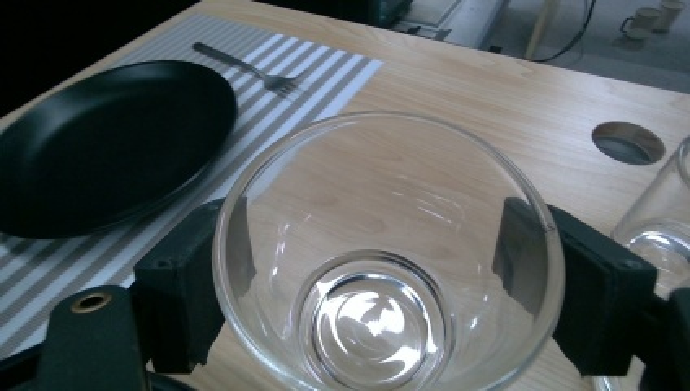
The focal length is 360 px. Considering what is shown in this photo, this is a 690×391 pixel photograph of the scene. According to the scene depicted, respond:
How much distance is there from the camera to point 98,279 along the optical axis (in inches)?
9.51

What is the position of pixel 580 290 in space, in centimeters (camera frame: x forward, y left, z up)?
(7.3, -4.9, -2.0)

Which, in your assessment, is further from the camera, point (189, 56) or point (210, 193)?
point (189, 56)

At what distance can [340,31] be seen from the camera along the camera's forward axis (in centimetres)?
42.4

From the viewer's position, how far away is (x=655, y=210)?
167mm

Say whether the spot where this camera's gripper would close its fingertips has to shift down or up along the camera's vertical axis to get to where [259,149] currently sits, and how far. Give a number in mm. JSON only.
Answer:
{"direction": "up", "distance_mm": 47}

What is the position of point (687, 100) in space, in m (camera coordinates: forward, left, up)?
(0.301, -0.294, 0.081)

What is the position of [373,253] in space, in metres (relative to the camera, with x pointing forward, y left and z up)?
(0.128, -0.011, -0.021)

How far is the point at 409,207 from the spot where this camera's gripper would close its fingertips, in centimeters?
1.4

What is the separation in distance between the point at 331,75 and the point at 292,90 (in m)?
0.045

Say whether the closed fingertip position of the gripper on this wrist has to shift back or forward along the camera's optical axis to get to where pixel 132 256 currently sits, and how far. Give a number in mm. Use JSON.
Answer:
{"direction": "forward", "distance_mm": 138}

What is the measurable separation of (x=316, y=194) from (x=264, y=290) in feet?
0.108

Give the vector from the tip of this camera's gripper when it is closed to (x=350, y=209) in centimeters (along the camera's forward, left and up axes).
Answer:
(0.7, 0.6, 0.2)

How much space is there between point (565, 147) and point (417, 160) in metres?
0.235

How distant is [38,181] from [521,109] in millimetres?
419

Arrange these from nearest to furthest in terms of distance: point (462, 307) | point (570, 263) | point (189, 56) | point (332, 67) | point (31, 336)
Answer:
point (570, 263)
point (462, 307)
point (31, 336)
point (332, 67)
point (189, 56)

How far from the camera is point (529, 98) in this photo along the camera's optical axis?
321 millimetres

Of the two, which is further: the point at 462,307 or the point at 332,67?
the point at 332,67

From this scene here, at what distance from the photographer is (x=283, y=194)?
0.338 ft

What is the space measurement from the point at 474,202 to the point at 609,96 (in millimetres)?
307

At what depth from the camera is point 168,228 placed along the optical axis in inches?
10.36

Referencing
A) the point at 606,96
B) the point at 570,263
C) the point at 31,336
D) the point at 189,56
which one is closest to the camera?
the point at 570,263

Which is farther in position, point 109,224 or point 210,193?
point 210,193

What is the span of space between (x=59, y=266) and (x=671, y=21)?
215.6 cm

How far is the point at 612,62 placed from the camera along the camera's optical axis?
1.405m

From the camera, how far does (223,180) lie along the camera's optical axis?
11.42 inches

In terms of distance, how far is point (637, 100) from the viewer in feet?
1.009
